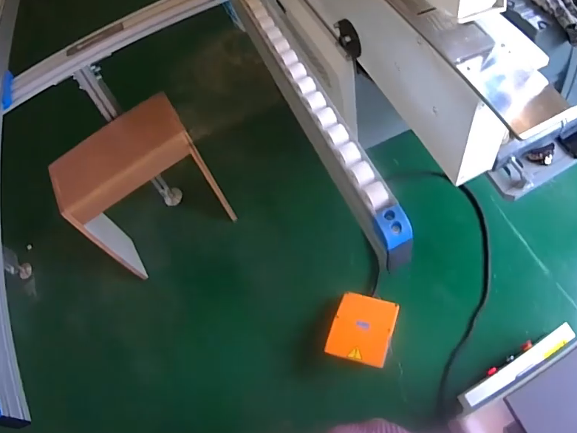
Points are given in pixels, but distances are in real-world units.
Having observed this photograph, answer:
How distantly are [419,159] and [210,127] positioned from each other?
35.72 inches

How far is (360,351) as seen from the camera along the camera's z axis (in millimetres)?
1306

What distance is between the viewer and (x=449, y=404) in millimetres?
1290

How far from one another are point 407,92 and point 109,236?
1103 mm

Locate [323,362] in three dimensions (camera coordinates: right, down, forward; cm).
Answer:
(10.1, 47.9, 144.2)

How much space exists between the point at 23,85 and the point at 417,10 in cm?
105.0

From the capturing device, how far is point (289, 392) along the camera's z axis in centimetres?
139.9

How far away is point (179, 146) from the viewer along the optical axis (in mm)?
1225

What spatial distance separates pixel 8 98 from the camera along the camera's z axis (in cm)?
106.6

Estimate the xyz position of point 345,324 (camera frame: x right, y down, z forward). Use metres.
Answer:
(0.164, 0.325, 1.336)

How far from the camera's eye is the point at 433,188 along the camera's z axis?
1605 mm

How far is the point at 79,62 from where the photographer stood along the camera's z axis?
1132mm

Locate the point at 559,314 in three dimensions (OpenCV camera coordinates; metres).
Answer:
(0.905, 0.354, 1.326)

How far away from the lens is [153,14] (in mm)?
1105

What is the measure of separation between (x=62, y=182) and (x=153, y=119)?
0.337 metres

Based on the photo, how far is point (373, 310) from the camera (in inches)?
53.98
